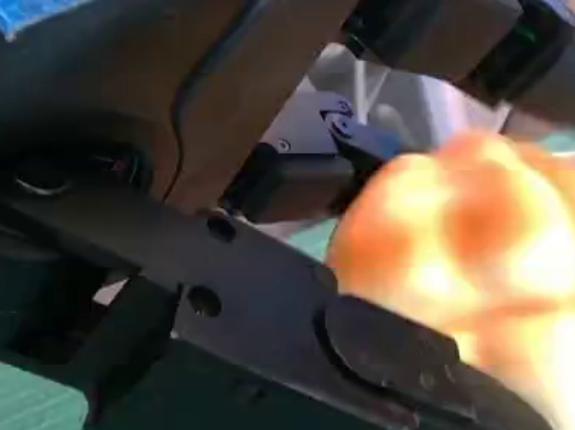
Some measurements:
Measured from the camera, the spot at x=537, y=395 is three inches away.
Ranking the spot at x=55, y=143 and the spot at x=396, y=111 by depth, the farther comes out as the spot at x=396, y=111.
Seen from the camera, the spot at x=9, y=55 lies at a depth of two inches.
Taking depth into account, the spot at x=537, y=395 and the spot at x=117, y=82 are three inches apart.
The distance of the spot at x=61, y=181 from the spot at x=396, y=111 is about fifty-one inches.
